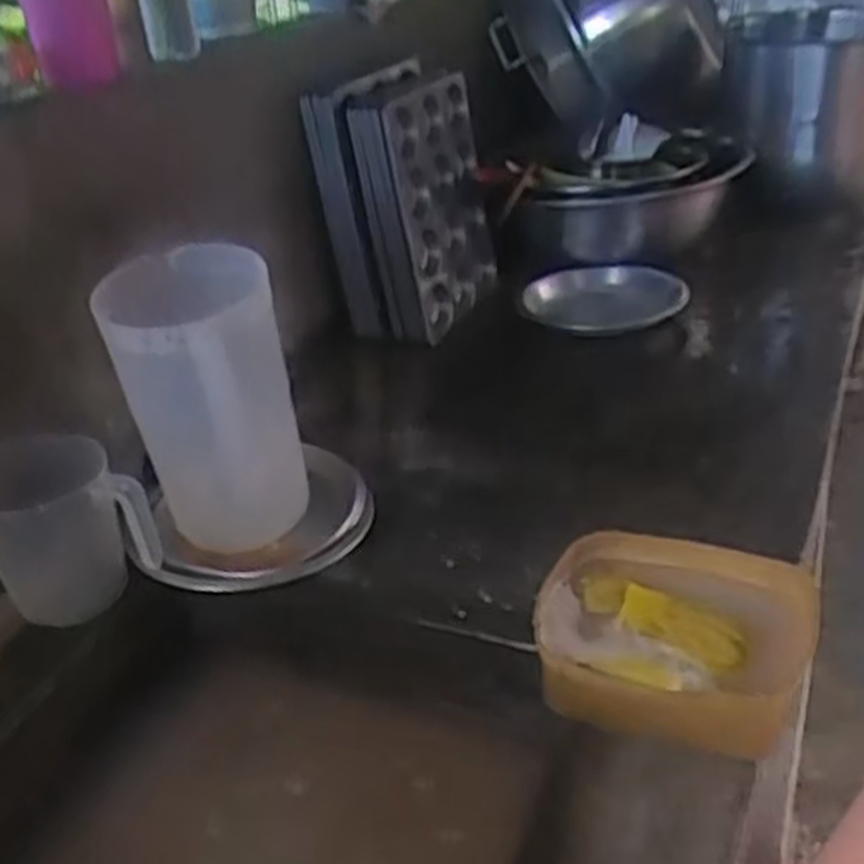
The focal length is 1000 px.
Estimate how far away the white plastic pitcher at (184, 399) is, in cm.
91.8
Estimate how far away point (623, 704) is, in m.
0.739
